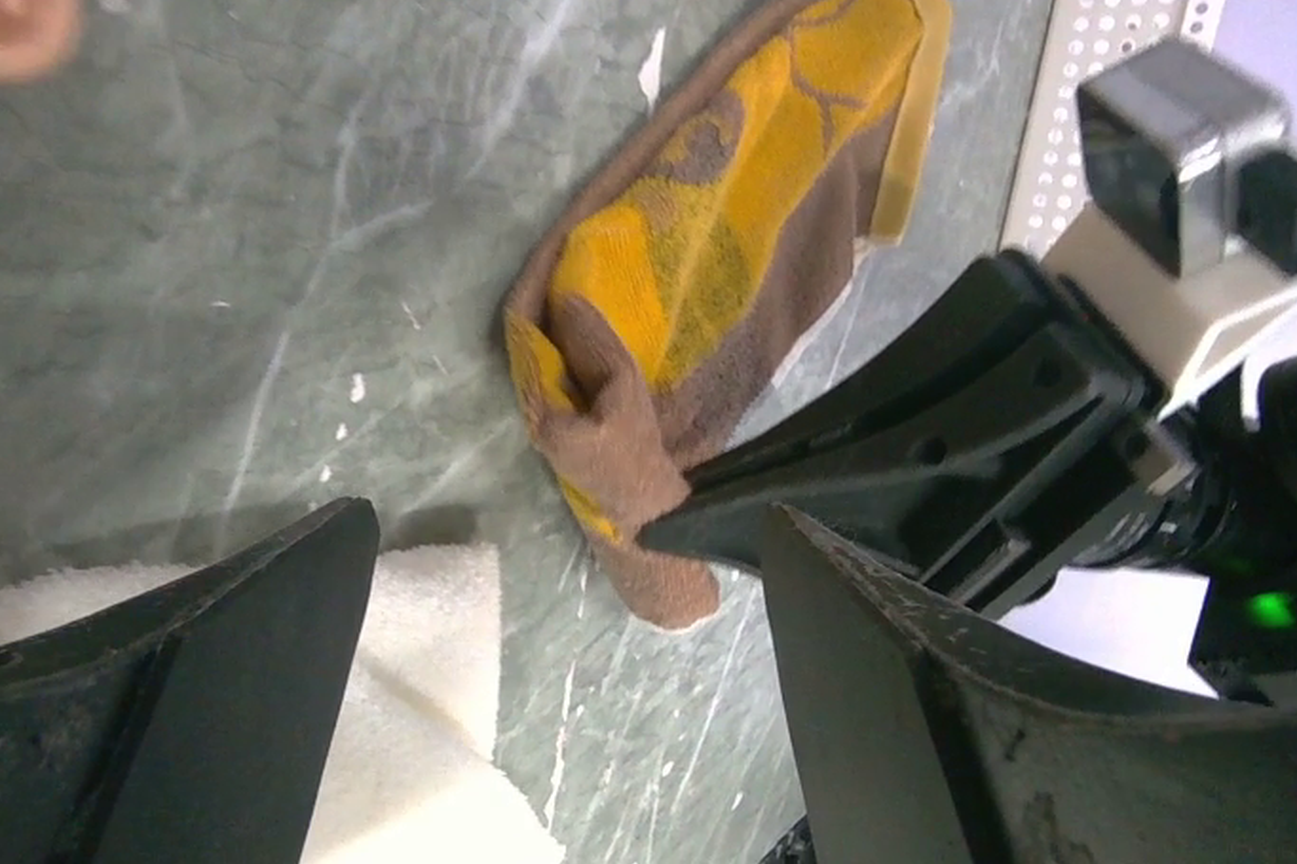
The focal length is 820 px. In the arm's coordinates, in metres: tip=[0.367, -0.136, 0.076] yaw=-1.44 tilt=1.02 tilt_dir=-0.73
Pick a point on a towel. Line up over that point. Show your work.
Towel: at (692, 261)
Where the gripper would land: (335, 431)
Error right in the image ~ 0.118 m
Error up in the image ~ 0.032 m
Image right, in the arm's axes = (cos(yaw), sin(yaw)) = (cos(-1.44), sin(-1.44)) = (0.130, -0.991)
Image up, in the arm's axes = (-sin(yaw), cos(yaw)) = (0.991, 0.130)
Move = error right * image right + error up * image up = 0.118 * (0.130, -0.991) + 0.032 * (0.991, 0.130) = (0.047, -0.113) m
New position = tip + move = (0.367, -0.136) + (0.047, -0.113) = (0.414, -0.249) m
Length of the move = sqrt(0.047**2 + (-0.113)**2) = 0.122 m
Already lined up (within 0.02 m)? 0.122 >= 0.02, so no
